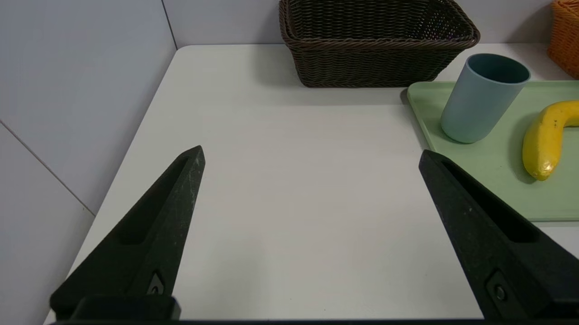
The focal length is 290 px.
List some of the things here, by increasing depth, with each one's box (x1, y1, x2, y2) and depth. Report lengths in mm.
- blue-green cup: [441, 53, 531, 143], 338 mm
- yellow banana: [522, 101, 579, 181], 362 mm
- green tray: [408, 81, 579, 221], 390 mm
- dark brown wicker basket: [279, 0, 480, 87], 409 mm

